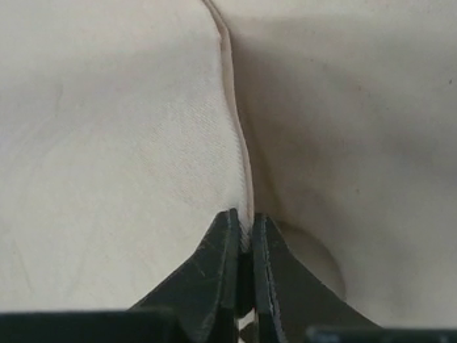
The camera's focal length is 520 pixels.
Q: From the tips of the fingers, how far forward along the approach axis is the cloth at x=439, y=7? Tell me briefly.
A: It's 5.0 centimeters.
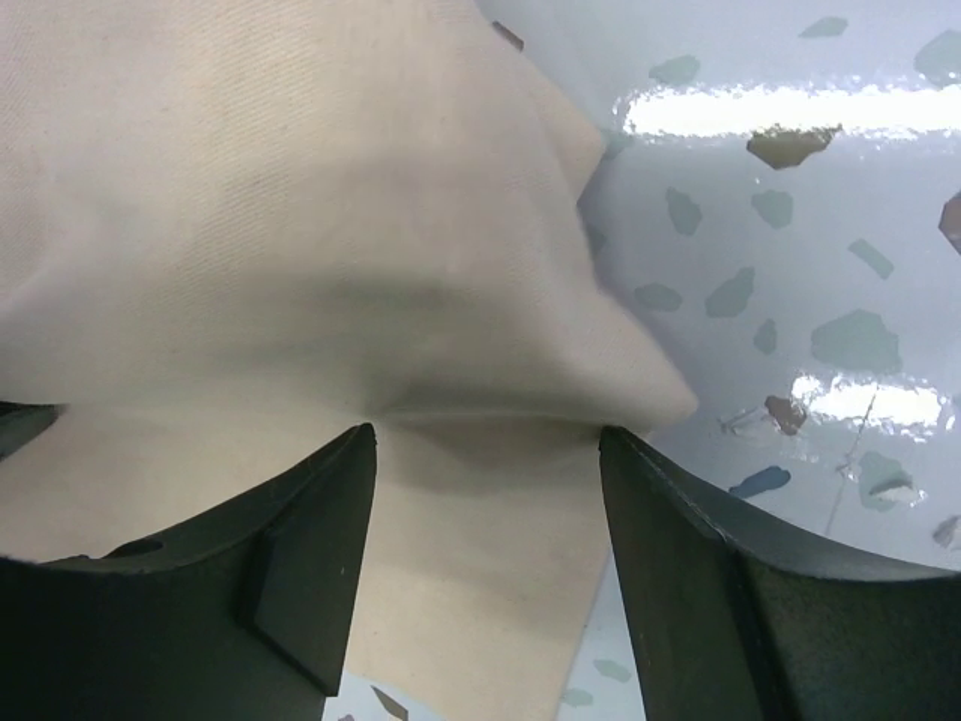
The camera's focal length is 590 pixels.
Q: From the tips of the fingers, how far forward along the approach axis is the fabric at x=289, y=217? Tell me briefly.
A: It's 1.6 centimeters.
